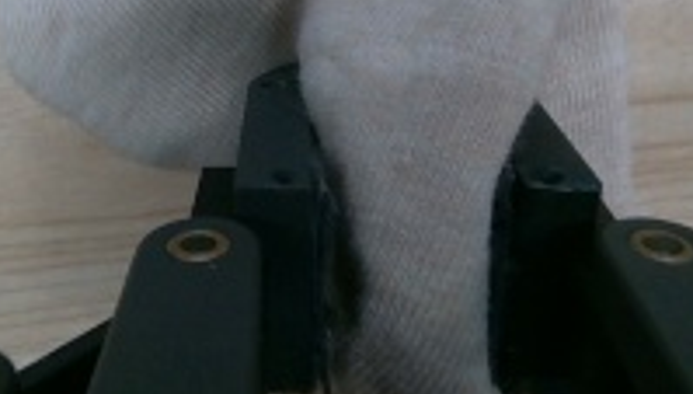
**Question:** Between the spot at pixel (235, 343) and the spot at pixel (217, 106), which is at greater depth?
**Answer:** spot at pixel (217, 106)

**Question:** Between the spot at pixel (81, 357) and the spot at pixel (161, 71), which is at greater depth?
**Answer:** spot at pixel (161, 71)

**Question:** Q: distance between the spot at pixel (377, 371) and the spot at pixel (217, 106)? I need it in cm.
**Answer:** 3.7

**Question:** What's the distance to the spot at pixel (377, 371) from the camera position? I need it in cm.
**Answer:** 8.6

